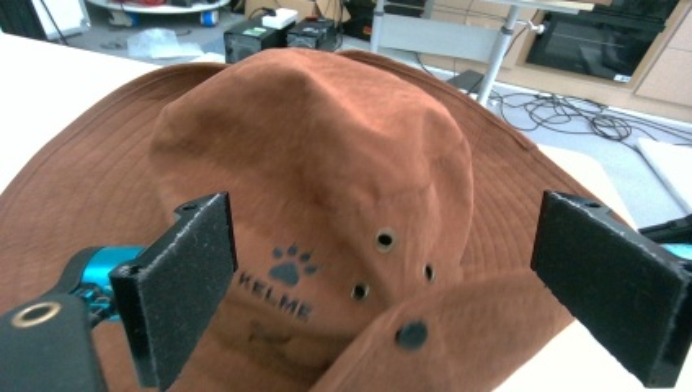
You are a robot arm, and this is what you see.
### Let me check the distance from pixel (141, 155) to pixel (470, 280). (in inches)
approx. 9.1 inches

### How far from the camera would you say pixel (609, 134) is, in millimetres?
approx. 2012 millimetres

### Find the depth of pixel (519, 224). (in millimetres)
approx. 242 millimetres

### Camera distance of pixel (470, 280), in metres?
approx. 0.131 metres

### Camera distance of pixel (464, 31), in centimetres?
approx. 170.5 centimetres

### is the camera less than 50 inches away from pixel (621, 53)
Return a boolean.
false

